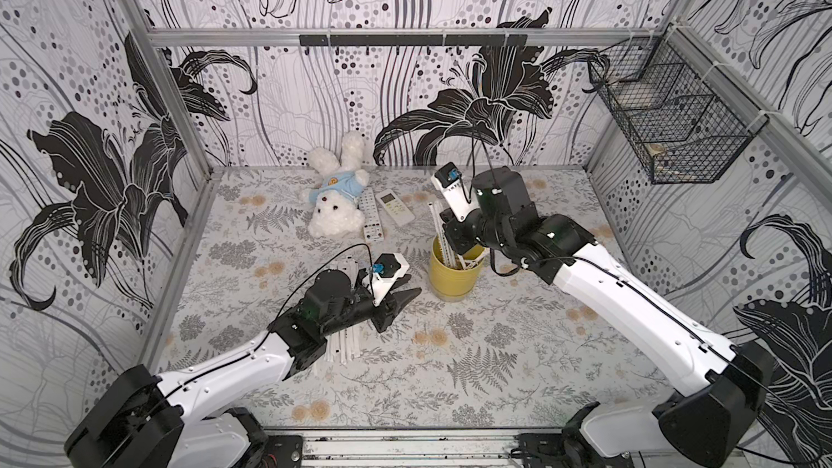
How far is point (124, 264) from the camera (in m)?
0.89
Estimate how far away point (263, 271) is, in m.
1.02
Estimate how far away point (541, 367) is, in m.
0.86
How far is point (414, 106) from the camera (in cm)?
112.0
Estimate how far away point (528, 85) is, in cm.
107.8
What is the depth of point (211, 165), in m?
1.26
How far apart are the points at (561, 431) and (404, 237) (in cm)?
54.6
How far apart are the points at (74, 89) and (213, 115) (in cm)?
40.4
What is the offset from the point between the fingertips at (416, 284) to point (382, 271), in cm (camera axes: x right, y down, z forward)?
-6.5, -4.3, -11.4
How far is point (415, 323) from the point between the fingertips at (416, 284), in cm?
20.4
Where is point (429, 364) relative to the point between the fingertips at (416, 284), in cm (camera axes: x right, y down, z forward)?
3.8, 19.1, 10.5
